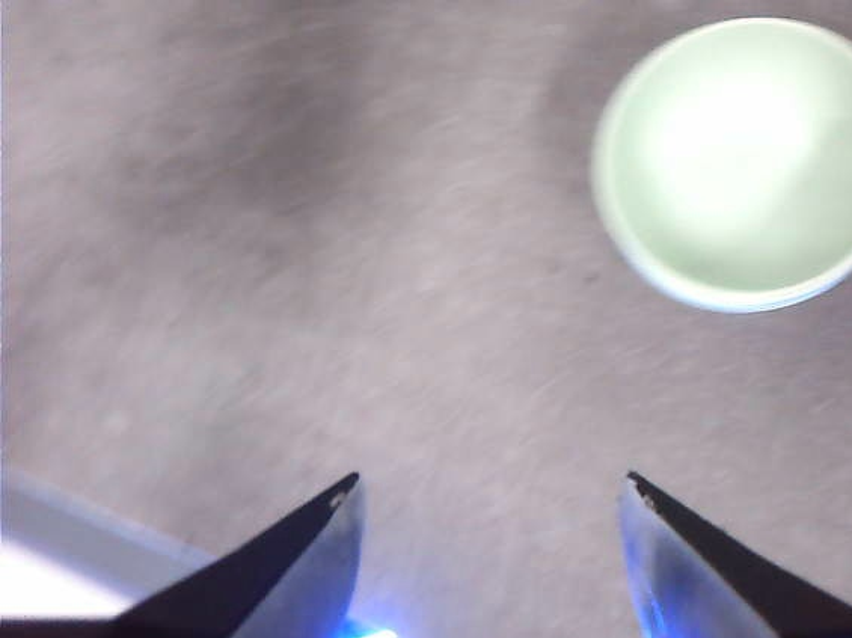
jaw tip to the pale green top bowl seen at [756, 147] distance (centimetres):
31.9
